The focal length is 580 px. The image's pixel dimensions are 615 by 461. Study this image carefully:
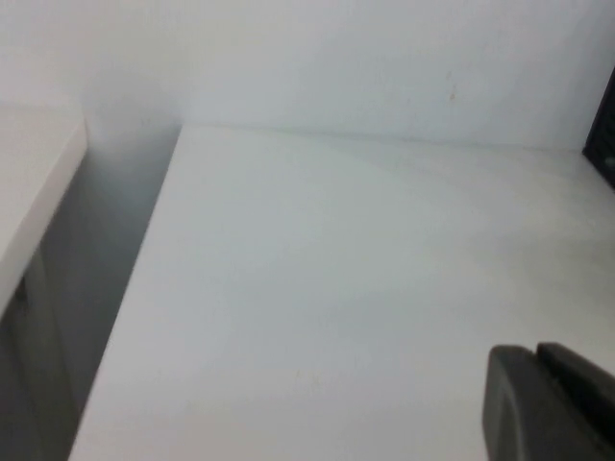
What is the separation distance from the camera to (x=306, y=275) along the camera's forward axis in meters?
0.420

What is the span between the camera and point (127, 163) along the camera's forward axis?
0.625 m

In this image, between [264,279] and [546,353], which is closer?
[546,353]

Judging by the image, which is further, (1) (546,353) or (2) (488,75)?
(2) (488,75)

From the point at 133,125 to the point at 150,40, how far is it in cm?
9.1

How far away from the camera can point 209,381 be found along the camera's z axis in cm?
32.8

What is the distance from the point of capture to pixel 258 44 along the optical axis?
55.7 centimetres

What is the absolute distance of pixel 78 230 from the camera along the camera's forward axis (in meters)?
0.671

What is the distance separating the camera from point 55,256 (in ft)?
2.269

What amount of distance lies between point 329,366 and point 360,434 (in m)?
0.049

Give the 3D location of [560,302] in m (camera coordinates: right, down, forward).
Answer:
(0.188, 0.047, 0.429)

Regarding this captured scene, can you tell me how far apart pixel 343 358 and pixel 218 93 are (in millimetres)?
335

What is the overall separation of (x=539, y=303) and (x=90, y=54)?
0.454m

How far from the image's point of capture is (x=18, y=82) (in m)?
0.570

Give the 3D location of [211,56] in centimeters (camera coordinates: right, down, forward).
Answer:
(-8.9, -17.6, 56.2)

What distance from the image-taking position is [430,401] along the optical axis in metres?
0.336

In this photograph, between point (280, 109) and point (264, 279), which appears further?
point (280, 109)

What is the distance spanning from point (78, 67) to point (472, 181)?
1.300 feet

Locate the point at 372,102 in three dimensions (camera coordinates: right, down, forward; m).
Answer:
(0.070, -0.140, 0.596)

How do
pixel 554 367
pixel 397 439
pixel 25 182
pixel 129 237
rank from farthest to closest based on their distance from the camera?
pixel 129 237, pixel 25 182, pixel 397 439, pixel 554 367

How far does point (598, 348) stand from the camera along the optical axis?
0.391 meters

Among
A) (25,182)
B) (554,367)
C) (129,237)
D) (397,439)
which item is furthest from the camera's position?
(129,237)

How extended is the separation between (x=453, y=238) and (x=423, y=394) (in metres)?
0.177
